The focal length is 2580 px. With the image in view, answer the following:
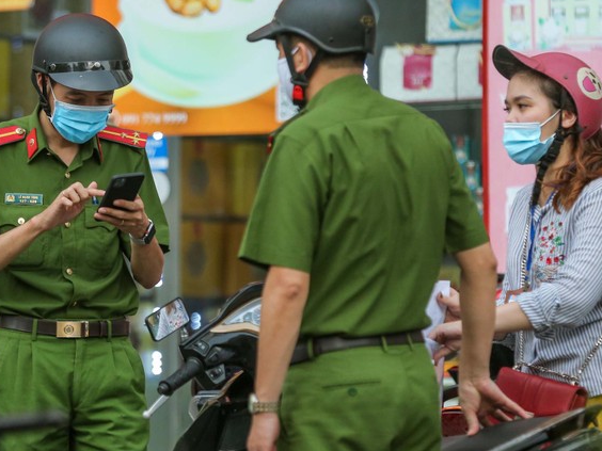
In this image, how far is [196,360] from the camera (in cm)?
686

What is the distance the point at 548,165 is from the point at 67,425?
1597 mm

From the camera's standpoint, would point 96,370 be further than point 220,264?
No

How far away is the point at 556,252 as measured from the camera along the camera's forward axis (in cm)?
731

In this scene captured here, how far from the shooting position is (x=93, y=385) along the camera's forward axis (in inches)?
294

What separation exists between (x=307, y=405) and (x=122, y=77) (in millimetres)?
2148

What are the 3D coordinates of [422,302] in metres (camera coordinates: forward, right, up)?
(5.96, 0.28, -0.18)

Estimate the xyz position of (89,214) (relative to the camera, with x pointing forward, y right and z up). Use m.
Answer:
(7.64, -0.63, 0.03)

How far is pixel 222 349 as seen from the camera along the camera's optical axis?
22.5ft

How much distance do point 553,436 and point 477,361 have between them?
0.55m

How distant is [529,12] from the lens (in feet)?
36.8

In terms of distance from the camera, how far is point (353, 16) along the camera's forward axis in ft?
19.6

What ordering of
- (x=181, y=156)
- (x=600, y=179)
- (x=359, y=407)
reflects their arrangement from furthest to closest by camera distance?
(x=181, y=156) > (x=600, y=179) > (x=359, y=407)

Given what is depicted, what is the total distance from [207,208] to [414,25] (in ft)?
5.37

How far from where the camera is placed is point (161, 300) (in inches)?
515

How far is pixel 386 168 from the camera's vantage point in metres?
5.75

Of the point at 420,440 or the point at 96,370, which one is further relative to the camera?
the point at 96,370

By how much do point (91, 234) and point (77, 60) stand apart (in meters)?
0.51

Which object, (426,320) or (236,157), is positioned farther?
(236,157)

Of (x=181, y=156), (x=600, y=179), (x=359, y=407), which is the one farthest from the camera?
(x=181, y=156)

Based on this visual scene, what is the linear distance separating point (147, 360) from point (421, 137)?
7.38 m

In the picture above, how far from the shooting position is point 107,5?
12756mm

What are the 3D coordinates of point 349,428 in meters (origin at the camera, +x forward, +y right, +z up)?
(5.70, 0.11, -0.45)
